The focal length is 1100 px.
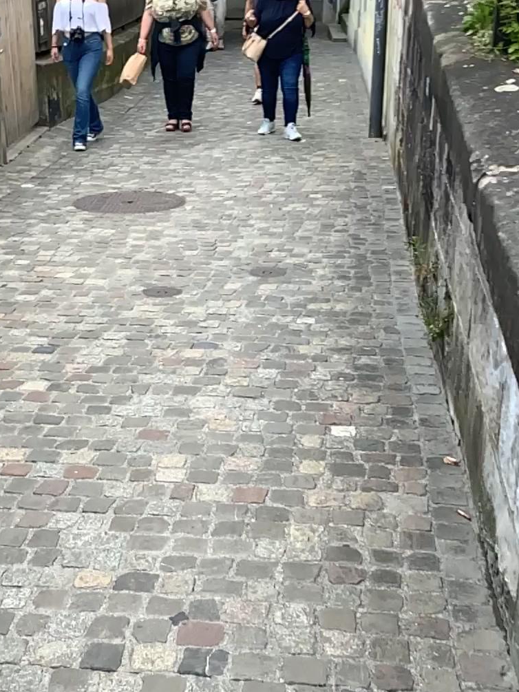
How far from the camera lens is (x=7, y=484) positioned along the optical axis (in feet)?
10.3

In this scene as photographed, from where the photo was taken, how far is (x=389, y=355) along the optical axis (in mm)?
4190

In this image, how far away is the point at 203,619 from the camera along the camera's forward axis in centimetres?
250

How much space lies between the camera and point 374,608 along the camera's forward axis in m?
2.54

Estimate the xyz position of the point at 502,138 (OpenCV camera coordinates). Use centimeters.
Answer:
(63, -53, 291)

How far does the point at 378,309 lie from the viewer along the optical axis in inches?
187

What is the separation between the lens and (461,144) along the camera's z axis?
3032 mm

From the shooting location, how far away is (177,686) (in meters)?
2.25

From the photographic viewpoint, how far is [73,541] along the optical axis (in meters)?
2.83

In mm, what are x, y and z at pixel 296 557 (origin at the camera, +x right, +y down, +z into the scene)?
(93, 533, 2768)

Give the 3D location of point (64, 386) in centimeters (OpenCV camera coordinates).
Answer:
(-70, 14, 389)

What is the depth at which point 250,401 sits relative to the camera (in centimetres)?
375
